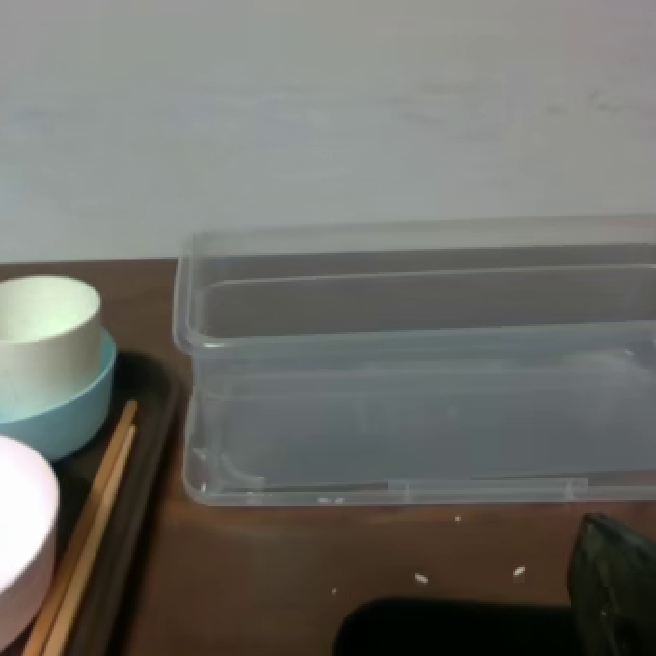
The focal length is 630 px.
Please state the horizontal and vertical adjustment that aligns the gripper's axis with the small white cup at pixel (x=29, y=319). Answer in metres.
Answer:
0.131 metres to the left; 0.069 metres down
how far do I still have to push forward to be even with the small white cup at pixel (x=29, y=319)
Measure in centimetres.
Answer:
27.0 centimetres
